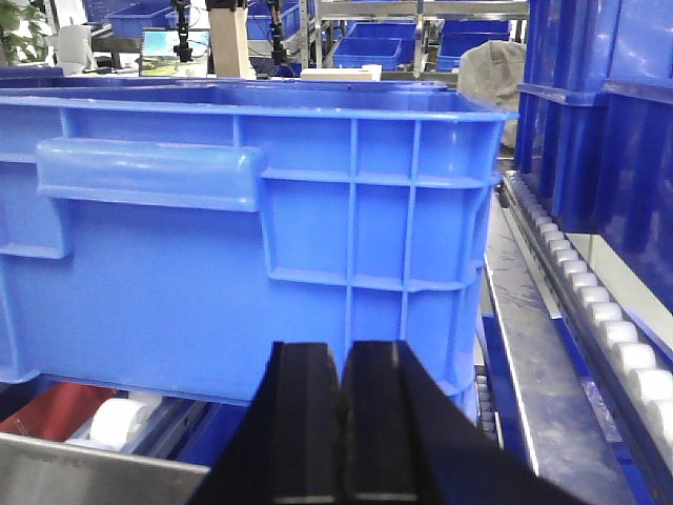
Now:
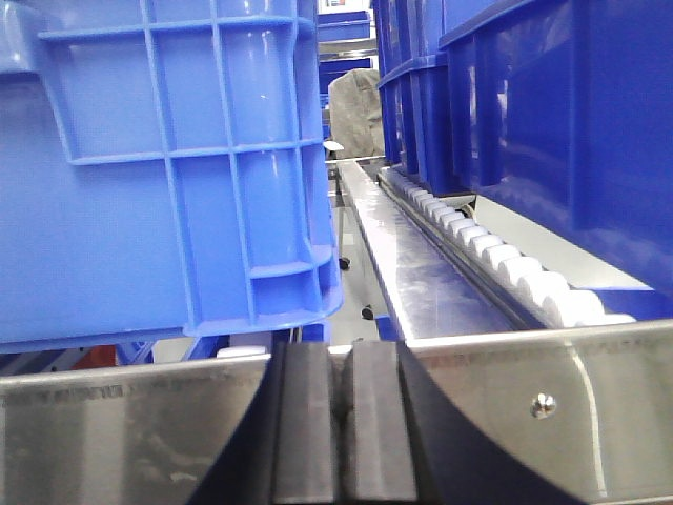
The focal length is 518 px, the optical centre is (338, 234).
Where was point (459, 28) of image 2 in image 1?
[627, 85]
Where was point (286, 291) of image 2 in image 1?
hidden
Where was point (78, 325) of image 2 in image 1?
[249, 393]
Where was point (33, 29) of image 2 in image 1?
[258, 171]
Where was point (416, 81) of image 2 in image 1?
[568, 115]
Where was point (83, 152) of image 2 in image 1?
[280, 265]
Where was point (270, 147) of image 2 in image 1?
[440, 288]
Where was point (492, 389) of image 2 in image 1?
out of view
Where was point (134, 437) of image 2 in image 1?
out of view
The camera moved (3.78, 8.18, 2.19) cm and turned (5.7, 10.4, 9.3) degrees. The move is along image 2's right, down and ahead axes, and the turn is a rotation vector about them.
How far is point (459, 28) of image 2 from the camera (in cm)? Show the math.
In image 1: (627, 85)
Lens distortion: small
With the camera's turn undone = (627, 85) rotated by (-5.7, -10.4, -9.3) degrees = (488, 115)
Shift in y = 115 - 28 = 87 px
Pixels from centre = 115 - 234 = -119 px
Depth = (focal length * move down - pixels from centre * move ahead) / shift = (518 * 8.18 - (-119) * 2.19) / 87 = (4237.24 - (-260.61)) / 87 = 4497.85 / 87 = 51.7 cm
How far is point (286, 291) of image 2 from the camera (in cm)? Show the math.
In image 1: hidden, so can't triangulate
Depth ≈ 24.1 cm
